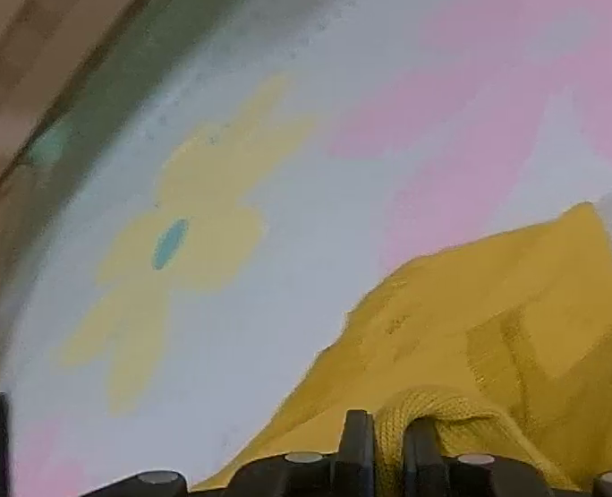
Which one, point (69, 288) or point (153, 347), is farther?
point (69, 288)

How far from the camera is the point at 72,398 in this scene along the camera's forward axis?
1.876 ft

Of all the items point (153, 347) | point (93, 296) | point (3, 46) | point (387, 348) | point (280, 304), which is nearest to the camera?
point (387, 348)

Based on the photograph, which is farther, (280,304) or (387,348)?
(280,304)

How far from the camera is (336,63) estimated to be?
47.5cm

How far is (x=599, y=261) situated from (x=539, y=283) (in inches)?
0.91

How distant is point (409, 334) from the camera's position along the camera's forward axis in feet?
0.826

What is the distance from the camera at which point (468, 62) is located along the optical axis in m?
0.357

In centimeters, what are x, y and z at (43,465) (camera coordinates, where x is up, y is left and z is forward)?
(-19.4, 24.7, 56.3)

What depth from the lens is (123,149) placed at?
784 millimetres

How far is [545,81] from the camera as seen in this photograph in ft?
0.995

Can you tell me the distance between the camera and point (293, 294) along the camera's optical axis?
15.08 inches

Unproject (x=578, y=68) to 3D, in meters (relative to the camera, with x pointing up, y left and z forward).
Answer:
(0.087, -0.127, 0.291)

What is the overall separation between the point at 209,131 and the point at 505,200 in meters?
0.369

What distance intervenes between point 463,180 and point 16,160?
1.017 meters

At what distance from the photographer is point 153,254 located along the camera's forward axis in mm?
567

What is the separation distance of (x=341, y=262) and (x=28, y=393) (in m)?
0.471

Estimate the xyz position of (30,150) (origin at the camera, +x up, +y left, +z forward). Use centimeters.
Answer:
(17.5, 49.0, 111.3)

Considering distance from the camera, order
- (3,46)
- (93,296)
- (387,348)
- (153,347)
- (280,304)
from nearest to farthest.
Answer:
1. (387,348)
2. (280,304)
3. (153,347)
4. (93,296)
5. (3,46)

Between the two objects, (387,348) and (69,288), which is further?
(69,288)

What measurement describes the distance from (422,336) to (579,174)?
3.79 inches

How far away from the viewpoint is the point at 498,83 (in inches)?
12.95

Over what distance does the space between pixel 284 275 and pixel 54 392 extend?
341 mm
